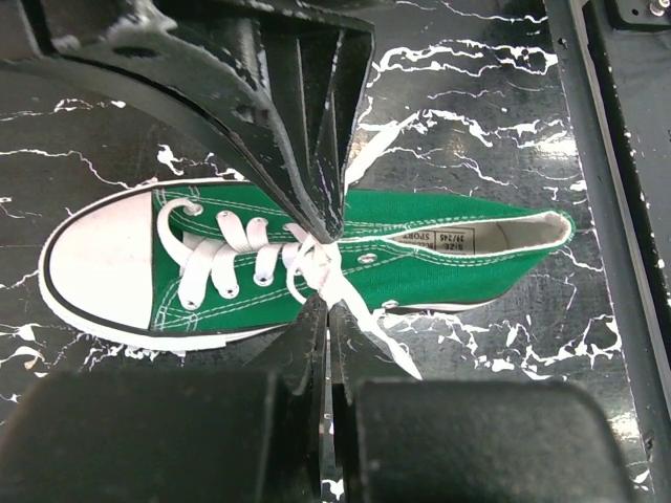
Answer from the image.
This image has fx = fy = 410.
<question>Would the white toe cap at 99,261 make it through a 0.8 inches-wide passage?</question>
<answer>No</answer>
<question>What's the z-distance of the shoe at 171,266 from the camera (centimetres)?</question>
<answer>19.5 centimetres</answer>
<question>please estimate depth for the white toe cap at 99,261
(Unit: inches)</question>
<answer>7.6 inches</answer>
